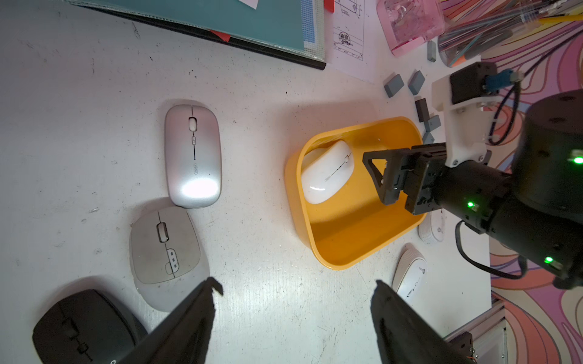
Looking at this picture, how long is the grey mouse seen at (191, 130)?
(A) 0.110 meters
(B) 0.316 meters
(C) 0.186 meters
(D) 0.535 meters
A
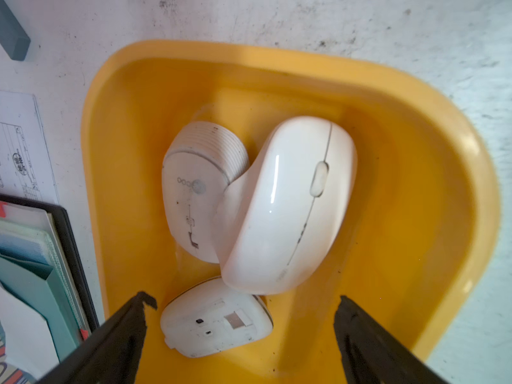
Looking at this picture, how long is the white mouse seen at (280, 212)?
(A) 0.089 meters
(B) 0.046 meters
A
